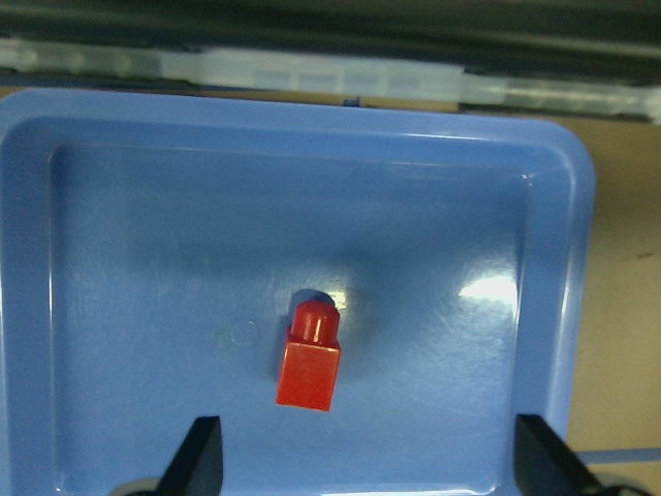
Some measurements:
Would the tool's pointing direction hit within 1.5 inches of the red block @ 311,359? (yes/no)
Yes
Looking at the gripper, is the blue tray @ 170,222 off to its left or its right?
Left
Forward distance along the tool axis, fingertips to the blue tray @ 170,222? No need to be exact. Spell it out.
Five inches
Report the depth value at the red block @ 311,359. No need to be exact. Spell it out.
Ten inches
